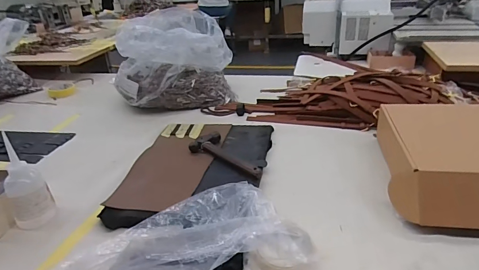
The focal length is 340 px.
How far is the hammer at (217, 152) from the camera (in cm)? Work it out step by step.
Edge pixels: (189, 144), (262, 173)
Real span across the view ~ 16.2 cm
Span in pixels = sqrt((262 - 189)**2 + (173 - 144)**2) = 79 px
Distance from the camera = focal length * real span / span in pixels = 340 * 16.2 / 79 = 69.7 cm
